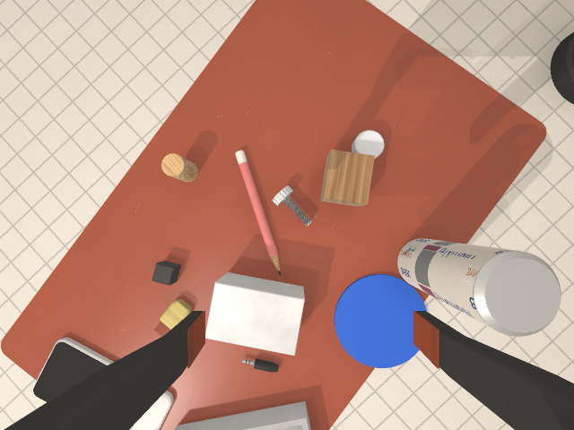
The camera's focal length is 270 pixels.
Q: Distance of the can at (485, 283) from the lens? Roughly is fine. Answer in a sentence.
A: Looking through the camera, the can at (485, 283) is about 165 millimeters away.
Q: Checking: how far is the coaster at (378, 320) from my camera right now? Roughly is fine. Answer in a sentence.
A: The camera depth at the coaster at (378, 320) is 294 millimeters.
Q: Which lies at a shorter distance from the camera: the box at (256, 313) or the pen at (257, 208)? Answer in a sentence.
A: Looking at the box at (256, 313) and the pen at (257, 208), what sits nearer the lens is the box.
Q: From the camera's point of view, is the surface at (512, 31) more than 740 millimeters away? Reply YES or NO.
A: NO
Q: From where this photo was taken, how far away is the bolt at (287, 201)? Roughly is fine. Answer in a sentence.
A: The bolt at (287, 201) is at a depth of 289 millimeters.
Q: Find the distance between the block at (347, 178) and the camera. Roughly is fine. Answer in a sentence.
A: The distance between the lens and the block at (347, 178) is 264 millimeters.
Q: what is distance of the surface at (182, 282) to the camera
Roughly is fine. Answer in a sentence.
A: The surface at (182, 282) appears at a camera distance of 305 millimeters.
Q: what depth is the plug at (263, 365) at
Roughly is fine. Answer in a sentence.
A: The z-distance from the camera to the plug at (263, 365) is 291 millimeters.
